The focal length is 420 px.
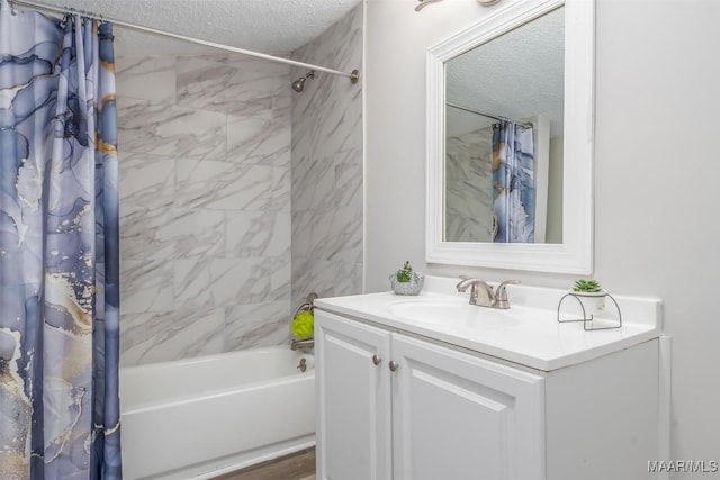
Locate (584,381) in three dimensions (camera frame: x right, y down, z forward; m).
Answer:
(0.50, 0.31, 0.93)

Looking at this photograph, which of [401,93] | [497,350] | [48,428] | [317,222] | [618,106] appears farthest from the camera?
[317,222]

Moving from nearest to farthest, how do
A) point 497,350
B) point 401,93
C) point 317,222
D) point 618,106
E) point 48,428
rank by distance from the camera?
point 497,350
point 618,106
point 48,428
point 401,93
point 317,222

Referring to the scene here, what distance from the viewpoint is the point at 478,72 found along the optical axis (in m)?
1.67

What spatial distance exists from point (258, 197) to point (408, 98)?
1394 mm

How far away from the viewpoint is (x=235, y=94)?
2.86 meters

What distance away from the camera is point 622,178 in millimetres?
1205

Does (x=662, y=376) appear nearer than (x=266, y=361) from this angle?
Yes

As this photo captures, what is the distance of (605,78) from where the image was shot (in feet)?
4.06

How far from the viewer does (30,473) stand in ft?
5.34

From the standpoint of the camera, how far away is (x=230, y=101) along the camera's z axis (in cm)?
284

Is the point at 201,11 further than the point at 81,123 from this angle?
Yes

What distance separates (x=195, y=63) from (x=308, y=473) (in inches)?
99.0

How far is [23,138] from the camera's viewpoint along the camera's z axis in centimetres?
159

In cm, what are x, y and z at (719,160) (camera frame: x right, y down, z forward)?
(87, -19, 102)

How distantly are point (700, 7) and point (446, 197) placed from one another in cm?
98

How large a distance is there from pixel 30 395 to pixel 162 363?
3.32 feet

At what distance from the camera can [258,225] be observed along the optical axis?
116 inches

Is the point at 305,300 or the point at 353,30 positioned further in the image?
the point at 305,300

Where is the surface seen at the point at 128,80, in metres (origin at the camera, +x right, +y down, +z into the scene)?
(-1.39, -0.96, 2.54)

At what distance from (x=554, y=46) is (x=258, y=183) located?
82.0 inches

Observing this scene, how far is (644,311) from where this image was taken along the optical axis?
1.13m

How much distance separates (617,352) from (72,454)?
6.35 ft
